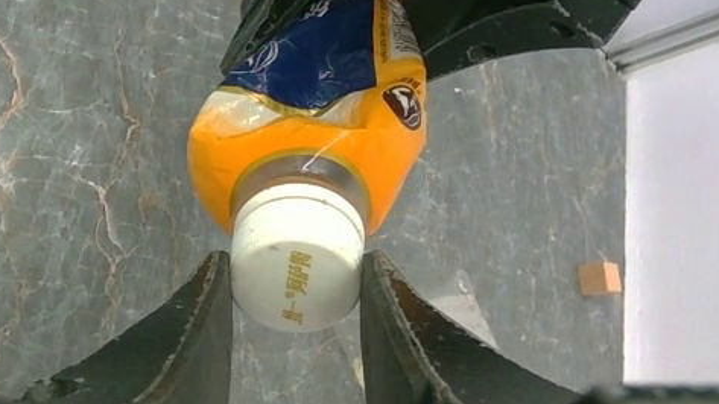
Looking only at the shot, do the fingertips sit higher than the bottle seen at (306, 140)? No
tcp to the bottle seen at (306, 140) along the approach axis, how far About 2.8 cm
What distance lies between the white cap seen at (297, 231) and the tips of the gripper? About 1.6 cm
